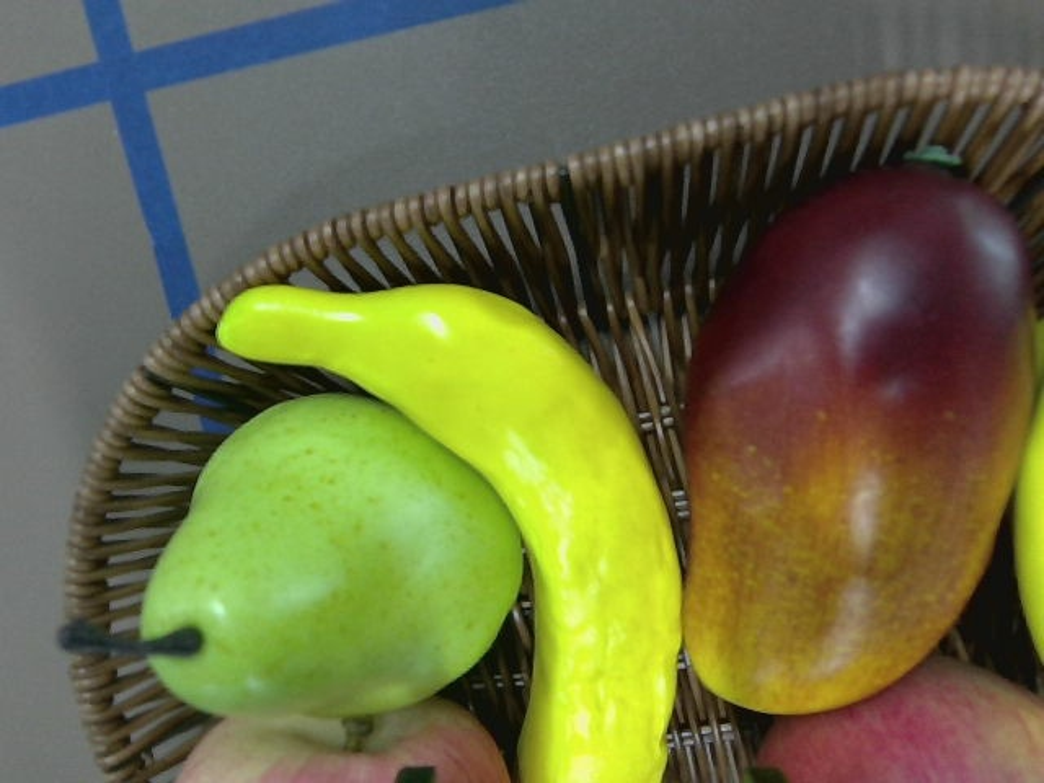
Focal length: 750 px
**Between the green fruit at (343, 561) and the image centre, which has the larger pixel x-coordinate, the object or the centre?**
the centre

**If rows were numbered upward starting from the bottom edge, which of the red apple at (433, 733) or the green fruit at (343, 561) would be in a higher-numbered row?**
the green fruit

